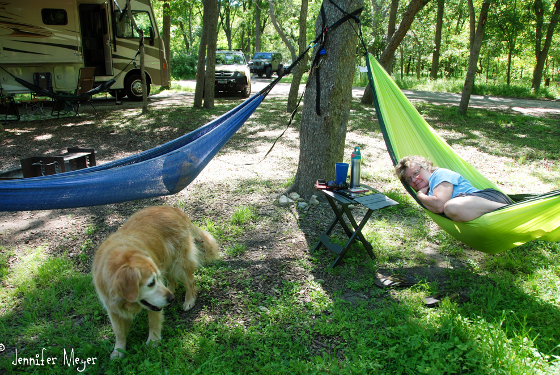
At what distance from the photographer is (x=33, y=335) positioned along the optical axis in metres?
2.12

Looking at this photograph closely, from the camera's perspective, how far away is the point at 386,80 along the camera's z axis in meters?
3.54

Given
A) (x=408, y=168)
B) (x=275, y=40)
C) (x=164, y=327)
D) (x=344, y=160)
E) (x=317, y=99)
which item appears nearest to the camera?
(x=164, y=327)

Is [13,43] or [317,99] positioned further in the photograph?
[13,43]

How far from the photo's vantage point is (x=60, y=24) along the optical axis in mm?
8524

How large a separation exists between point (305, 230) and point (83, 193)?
1.92 m

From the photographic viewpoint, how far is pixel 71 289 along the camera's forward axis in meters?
2.53

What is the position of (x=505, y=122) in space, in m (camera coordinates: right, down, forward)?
(5.26, -1.52, 8.13)

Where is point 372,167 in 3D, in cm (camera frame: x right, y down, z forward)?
(135, -30, 509)

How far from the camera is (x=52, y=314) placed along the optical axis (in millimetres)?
2289

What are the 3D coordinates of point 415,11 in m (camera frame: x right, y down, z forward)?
(3.04, -3.95, 7.85)

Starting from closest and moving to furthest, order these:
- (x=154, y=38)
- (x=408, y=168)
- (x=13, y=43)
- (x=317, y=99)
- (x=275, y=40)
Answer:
(x=408, y=168) → (x=317, y=99) → (x=13, y=43) → (x=154, y=38) → (x=275, y=40)

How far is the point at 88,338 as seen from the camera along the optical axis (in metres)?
2.10

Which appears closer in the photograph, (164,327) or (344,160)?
(164,327)

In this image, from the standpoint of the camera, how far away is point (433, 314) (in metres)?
2.20

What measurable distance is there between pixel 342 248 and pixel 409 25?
7.36m

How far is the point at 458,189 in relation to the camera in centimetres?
266

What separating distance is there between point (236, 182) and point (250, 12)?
28.7m

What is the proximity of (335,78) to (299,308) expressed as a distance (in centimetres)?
220

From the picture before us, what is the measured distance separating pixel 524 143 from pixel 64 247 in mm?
7209

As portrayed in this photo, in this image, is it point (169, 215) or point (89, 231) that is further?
point (89, 231)

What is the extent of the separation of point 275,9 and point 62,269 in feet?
77.9

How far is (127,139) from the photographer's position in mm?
6286
